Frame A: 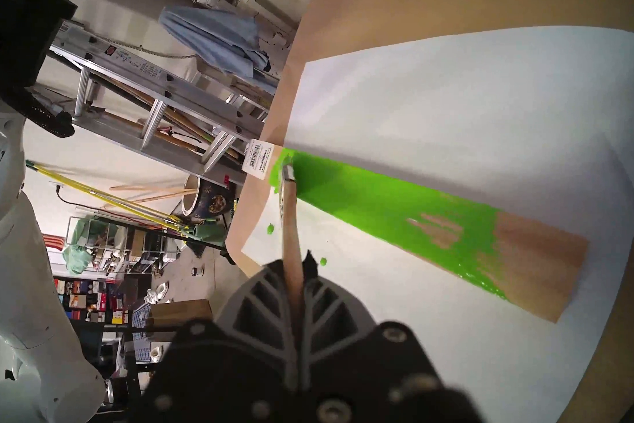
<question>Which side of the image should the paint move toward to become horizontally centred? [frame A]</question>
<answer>left</answer>
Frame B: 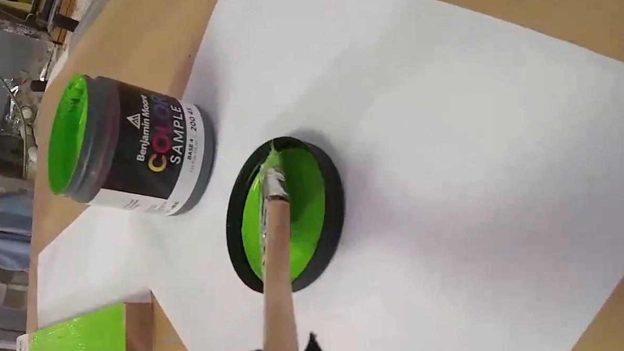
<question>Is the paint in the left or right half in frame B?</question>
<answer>left</answer>
